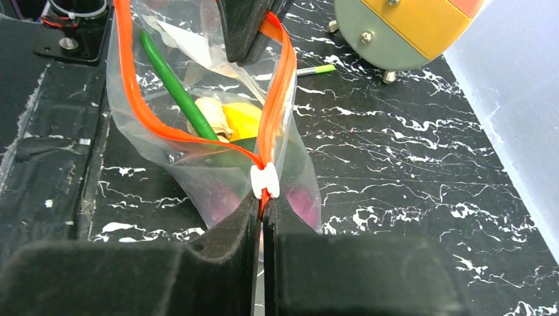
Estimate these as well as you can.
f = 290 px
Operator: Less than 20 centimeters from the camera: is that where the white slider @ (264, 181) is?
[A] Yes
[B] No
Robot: A
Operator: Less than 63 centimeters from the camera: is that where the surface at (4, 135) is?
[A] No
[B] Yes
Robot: B
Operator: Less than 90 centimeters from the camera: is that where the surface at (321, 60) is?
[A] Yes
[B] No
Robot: A
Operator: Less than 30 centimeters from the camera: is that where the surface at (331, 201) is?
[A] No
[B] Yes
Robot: A
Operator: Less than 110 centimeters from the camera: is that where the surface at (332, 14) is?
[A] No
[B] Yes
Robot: B
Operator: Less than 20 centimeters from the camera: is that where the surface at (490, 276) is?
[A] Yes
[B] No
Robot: B
